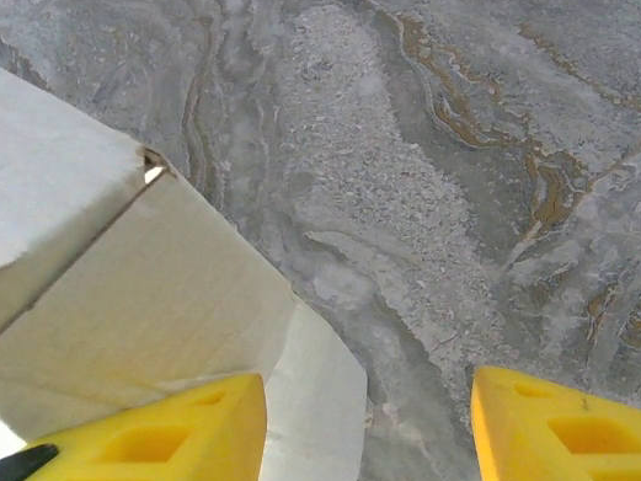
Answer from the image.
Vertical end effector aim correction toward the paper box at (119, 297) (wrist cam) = up
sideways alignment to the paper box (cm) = left 3.7
